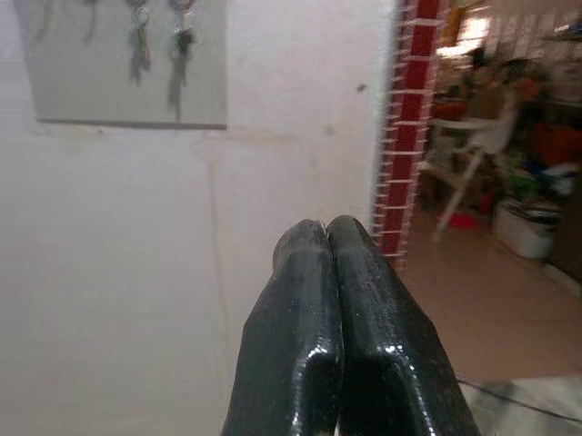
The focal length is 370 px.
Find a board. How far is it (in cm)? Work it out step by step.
Pixel: (117, 64)
Edges: (25, 64), (225, 64)
Span in the image = 225 - 25 = 200 px
Physical span ≈ 30.6 cm
Distance = focal length * physical span / span in the image = 370 * 30.6 / 200 = 56.6 cm
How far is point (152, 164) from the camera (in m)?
0.66
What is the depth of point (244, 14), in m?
0.62
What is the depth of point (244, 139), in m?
0.68
